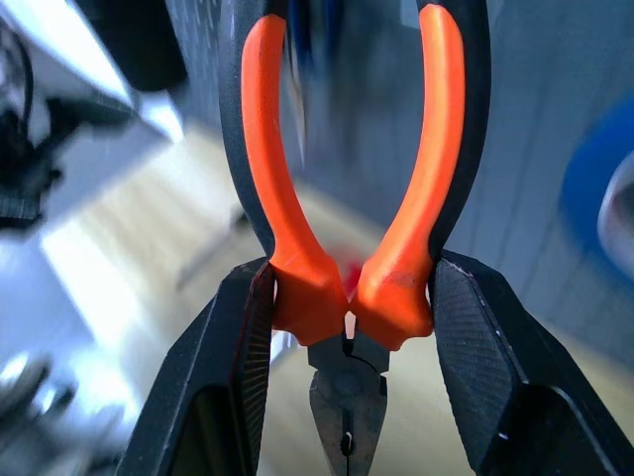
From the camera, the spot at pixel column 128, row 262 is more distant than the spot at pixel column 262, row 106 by forty-two centimetres.
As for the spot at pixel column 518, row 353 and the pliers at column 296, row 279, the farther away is the pliers at column 296, row 279.
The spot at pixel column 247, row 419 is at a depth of six centimetres.
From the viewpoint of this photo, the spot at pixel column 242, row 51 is eight centimetres away.
